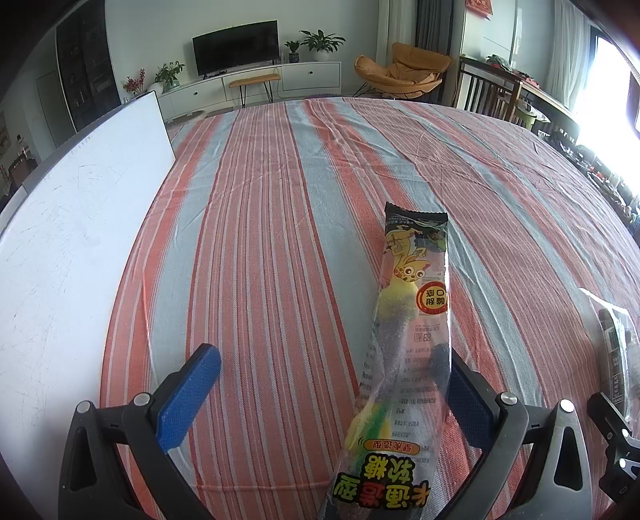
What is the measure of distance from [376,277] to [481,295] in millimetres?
69

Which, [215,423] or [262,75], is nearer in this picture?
[215,423]

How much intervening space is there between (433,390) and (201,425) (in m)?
0.102

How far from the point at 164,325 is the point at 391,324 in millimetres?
122

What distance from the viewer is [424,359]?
88mm

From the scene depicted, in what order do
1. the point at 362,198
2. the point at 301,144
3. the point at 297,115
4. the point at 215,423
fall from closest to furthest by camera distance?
the point at 215,423
the point at 362,198
the point at 301,144
the point at 297,115

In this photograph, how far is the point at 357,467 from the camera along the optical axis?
0.210 feet

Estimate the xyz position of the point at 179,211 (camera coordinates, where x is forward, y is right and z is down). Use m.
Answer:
(0.178, -0.121, -0.053)

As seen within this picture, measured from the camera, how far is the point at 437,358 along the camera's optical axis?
87 millimetres

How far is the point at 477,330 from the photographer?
0.379 ft

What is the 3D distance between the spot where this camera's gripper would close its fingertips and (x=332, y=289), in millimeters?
28

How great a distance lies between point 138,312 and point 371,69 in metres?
2.131

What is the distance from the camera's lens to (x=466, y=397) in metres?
0.071

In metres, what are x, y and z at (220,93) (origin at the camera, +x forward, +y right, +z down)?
(1.797, -1.013, -1.808)

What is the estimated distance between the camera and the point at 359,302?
128 mm

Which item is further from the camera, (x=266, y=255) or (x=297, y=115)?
(x=297, y=115)

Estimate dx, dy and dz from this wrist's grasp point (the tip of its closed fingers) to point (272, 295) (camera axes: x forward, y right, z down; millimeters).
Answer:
(0, -27, -24)

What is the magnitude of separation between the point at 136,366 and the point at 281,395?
0.087 m

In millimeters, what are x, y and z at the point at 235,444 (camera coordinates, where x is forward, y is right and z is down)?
(85, -39, 75)

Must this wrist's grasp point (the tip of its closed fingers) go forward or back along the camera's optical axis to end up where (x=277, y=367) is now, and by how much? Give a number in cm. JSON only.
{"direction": "back", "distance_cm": 2.3}

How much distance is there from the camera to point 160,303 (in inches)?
5.01

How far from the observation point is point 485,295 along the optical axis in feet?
0.422

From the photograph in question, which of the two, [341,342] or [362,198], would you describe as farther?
[362,198]

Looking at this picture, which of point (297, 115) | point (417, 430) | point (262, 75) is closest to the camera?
point (417, 430)

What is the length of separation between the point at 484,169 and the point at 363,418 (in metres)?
0.288

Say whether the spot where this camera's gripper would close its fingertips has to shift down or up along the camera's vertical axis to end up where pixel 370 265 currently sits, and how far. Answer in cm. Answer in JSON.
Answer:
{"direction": "up", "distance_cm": 4.1}

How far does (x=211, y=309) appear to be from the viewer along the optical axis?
0.126 meters
